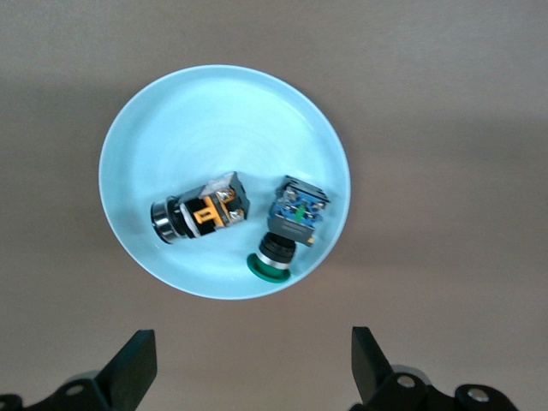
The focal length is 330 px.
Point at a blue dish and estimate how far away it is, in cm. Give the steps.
Location: (171, 120)
Edges: (98, 182), (350, 182)
Size in pixels = 350 - 98 = 252 px
Real size ≈ 18.4 cm
Depth = focal length × real size / size in pixels = 330 × 18.4 / 252 = 24.1 cm
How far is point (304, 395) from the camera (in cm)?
36.0
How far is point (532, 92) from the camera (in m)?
0.24
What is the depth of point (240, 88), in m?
0.23
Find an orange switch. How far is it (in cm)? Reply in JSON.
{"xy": [198, 216], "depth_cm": 23.4}
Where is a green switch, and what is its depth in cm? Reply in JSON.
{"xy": [289, 227], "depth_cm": 24.7}
